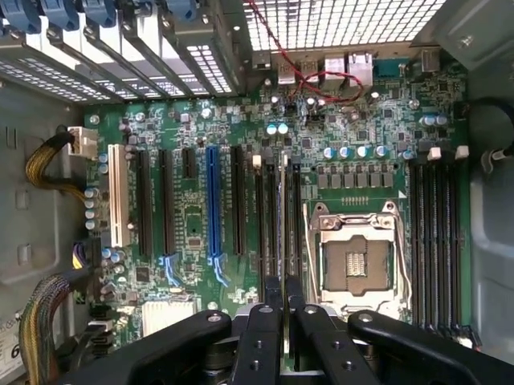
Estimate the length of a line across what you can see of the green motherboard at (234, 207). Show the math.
Actual span: about 31.0 cm
Endpoints: (98, 216), (468, 193)
Span in pixels = sqrt((468 - 98)^2 + (216 - 193)^2) = 371 px
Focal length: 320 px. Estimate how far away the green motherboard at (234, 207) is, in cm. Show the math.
Distance from the camera = focal length * actual span / span in pixels = 320 * 31.0 / 371 = 26.7 cm
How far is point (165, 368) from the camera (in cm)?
8.4
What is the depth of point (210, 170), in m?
0.259
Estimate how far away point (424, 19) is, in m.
0.190
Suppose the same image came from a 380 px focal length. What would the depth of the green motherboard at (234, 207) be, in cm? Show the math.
Distance from the camera = focal length * actual span / span in pixels = 380 * 31.0 / 371 = 31.8 cm
